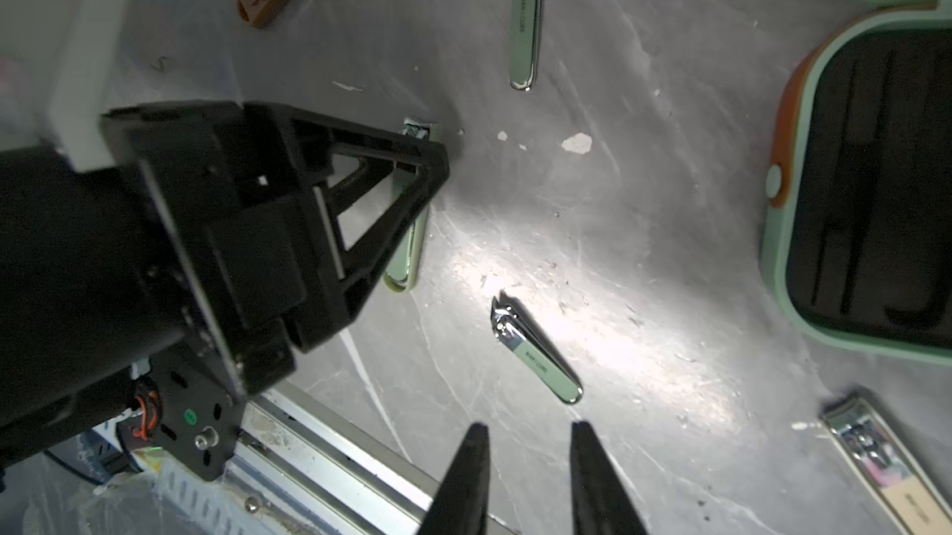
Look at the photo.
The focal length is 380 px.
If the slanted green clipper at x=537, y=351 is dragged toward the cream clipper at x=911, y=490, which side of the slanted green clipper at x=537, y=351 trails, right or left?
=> left
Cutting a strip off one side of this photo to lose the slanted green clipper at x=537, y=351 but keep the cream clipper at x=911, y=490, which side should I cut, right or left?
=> left
